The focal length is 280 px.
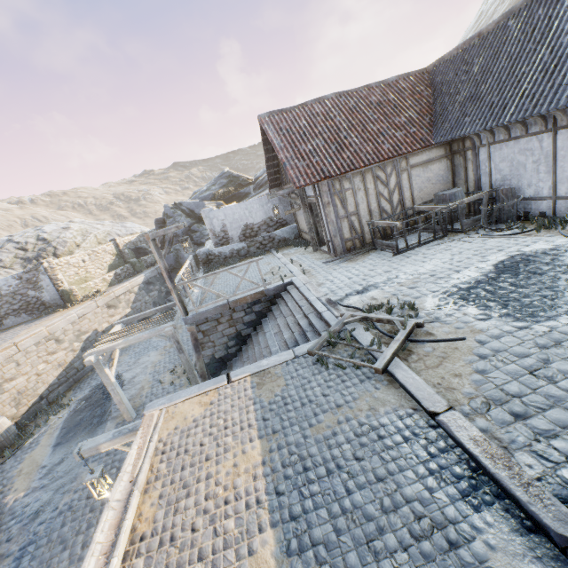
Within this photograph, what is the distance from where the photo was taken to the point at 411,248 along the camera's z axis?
9375 millimetres

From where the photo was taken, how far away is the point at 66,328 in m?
15.5

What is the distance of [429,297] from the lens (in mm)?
6234

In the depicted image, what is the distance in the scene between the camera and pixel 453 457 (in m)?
3.06

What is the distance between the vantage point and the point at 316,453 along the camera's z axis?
359 cm

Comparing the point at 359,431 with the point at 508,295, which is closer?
the point at 359,431

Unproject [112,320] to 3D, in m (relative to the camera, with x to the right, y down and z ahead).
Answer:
(-11.00, 2.36, 18.19)

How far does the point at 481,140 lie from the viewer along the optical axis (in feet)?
31.1

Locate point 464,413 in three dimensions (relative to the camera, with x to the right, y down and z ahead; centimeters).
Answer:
(220, 158, 347)

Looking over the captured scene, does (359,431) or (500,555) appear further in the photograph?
(359,431)

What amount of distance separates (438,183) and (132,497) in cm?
1262

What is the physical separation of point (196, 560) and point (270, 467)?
3.67 feet

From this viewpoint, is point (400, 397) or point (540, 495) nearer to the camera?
point (540, 495)

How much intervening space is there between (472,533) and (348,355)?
9.68 feet

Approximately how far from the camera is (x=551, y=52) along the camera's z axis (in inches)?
279

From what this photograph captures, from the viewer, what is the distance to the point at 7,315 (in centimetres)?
1795

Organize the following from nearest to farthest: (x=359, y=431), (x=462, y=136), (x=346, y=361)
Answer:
(x=359, y=431) → (x=346, y=361) → (x=462, y=136)

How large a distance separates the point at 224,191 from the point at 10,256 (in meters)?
19.4

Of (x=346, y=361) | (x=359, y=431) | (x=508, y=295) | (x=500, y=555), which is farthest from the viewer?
(x=508, y=295)

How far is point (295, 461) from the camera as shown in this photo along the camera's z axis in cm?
356

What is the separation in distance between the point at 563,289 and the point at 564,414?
10.2 feet

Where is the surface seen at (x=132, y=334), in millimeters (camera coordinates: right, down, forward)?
(-5557, 1841, 10430)

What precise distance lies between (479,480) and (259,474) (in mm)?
2393
